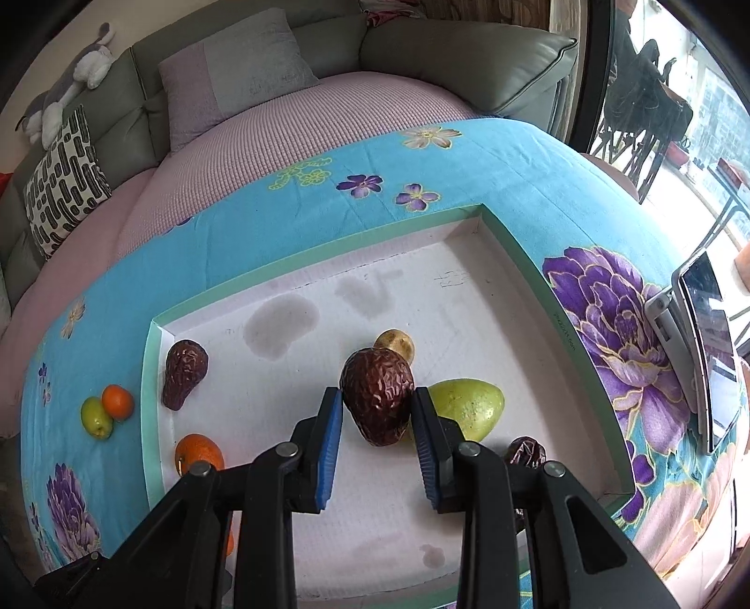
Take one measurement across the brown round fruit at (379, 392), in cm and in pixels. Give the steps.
Real size ≈ 4.5 cm
Opposite edges: (367, 348), (393, 443)
Size in the image = √((393 - 367)² + (443 - 348)²) = 98 px
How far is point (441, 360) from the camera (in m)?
0.18
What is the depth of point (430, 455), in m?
0.08
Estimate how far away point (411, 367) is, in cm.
17.8
